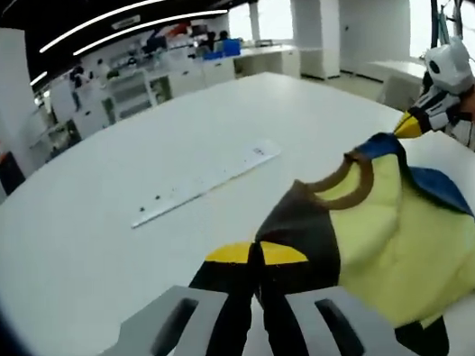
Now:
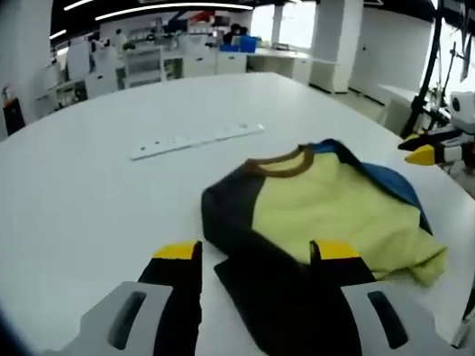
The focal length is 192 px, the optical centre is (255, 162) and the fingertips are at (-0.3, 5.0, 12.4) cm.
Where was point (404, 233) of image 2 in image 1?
[469, 253]
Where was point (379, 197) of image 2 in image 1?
[436, 212]
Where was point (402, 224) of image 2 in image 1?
[464, 242]
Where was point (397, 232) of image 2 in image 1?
[464, 254]
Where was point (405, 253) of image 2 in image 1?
[470, 274]
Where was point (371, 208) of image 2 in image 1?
[434, 229]
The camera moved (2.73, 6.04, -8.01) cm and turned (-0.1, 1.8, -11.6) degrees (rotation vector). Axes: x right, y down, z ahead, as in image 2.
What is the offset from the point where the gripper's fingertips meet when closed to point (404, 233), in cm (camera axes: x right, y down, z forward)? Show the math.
Same point in image 1: (469, 253)
Lens distortion: too large to triangulate
Depth by eye ≈ 17.5 cm
Right of the camera ≈ 18.8 cm
Down from the camera ≈ 9.0 cm
From the fingertips = (right, down, depth) - fingertips = (18.8, 9.0, 17.5) - (-0.3, 5.0, 12.4) = (19.1, 4.0, 5.1) cm
Would closing now pinch that exact spot? no
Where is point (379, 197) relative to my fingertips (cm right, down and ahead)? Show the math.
Same point in image 1: (436, 212)
Lens distortion: too large to triangulate
Depth by eye ≈ 27.0 cm
Right of the camera ≈ 21.0 cm
Down from the camera ≈ 5.9 cm
From the fingertips = (right, down, depth) - fingertips = (21.0, 5.9, 27.0) - (-0.3, 5.0, 12.4) = (21.3, 0.9, 14.6) cm
Would closing now pinch that exact spot? no
